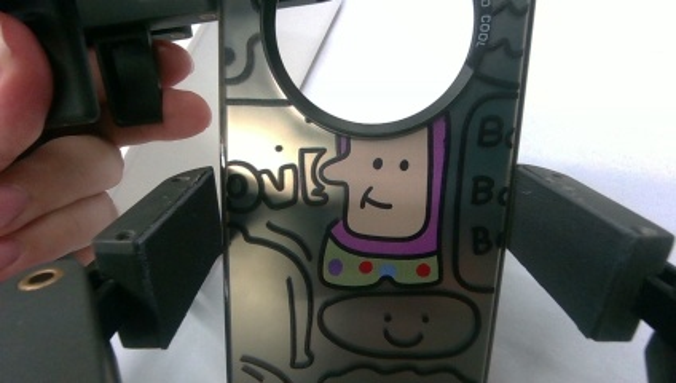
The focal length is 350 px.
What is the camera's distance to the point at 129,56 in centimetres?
11.7

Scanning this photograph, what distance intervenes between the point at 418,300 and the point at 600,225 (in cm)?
4.2

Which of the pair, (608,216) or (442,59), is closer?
(608,216)

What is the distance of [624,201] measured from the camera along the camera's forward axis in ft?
0.441

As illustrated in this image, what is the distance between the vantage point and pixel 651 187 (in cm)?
13.1

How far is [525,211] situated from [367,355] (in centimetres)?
5.3

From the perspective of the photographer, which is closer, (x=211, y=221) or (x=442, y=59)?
(x=211, y=221)

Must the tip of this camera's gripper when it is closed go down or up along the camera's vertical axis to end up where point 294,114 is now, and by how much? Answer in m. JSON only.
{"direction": "up", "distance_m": 0.026}

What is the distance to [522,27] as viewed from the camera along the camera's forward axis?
83mm

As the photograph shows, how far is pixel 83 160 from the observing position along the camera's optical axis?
0.363 feet

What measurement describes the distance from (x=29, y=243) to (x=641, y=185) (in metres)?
0.211

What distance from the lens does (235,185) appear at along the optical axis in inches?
3.41

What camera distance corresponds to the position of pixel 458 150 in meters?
0.085

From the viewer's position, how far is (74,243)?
0.109 metres

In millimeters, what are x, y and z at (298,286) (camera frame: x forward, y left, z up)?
(87, 10, -24)

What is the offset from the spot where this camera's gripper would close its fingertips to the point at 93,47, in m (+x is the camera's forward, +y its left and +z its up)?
(0.002, 0.090, 0.055)

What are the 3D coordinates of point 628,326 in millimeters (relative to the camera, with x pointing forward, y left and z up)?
(67, -56, -26)

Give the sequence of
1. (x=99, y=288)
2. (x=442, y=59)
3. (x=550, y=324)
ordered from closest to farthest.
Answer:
(x=99, y=288), (x=550, y=324), (x=442, y=59)

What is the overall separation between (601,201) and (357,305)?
0.193ft

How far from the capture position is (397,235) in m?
0.086

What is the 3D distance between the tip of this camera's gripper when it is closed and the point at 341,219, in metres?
0.028

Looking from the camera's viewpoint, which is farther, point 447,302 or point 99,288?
point 447,302

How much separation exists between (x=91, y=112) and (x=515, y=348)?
166 millimetres

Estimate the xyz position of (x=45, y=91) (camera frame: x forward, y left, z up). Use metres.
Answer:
(0.089, 0.076, 0.026)

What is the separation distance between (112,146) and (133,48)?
0.113 feet

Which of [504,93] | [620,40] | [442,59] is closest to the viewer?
[504,93]

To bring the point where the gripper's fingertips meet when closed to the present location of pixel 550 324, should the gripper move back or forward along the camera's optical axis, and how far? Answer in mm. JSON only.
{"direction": "forward", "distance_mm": 19}
